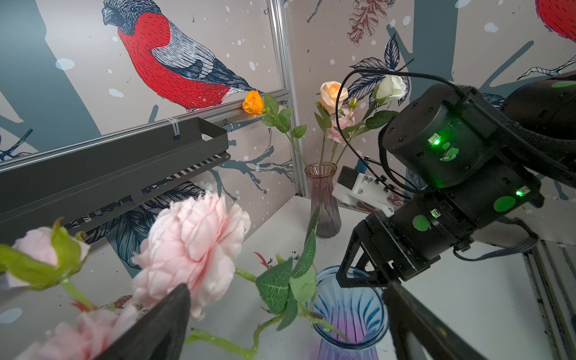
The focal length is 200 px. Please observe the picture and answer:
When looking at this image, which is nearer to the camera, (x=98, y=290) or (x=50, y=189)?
(x=50, y=189)

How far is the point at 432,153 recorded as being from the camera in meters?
0.160

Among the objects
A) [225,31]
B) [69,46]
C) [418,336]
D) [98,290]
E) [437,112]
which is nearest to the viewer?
[418,336]

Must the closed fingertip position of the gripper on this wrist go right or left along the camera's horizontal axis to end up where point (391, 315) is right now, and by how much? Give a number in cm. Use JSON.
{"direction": "right", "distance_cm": 4.7}

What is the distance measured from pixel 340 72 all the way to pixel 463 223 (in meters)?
0.575

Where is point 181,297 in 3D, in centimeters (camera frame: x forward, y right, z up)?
(8.6, -4.5, -4.9)

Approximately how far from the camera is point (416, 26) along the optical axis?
487mm

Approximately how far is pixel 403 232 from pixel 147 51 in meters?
0.587

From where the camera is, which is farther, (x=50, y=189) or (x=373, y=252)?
(x=50, y=189)

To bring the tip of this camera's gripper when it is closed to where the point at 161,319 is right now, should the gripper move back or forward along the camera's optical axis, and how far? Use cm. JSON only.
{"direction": "back", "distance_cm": 2.1}

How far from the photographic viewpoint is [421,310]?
73mm

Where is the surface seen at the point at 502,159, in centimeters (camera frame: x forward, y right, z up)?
(15.9, 17.0, 1.2)

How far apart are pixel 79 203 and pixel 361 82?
0.680 metres

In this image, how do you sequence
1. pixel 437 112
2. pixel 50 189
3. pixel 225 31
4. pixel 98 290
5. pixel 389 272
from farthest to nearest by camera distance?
pixel 225 31 → pixel 98 290 → pixel 50 189 → pixel 389 272 → pixel 437 112

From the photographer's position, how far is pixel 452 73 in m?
0.484

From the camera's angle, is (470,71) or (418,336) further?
(470,71)

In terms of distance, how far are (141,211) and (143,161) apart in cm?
12.8

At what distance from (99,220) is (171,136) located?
8.51 inches

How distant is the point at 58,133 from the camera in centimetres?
36.3

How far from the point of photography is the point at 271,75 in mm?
738

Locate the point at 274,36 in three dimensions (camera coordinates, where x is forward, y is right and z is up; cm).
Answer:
(71.5, -4.2, 45.9)

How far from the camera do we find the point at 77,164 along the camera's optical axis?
1.136 feet

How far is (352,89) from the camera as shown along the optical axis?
64.0cm

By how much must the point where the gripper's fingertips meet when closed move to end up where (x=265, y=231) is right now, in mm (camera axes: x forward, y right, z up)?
(648, -75, -140)

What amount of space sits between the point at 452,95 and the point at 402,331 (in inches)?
6.24

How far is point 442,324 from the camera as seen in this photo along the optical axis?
0.068m

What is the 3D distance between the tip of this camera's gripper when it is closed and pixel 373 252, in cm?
16.0
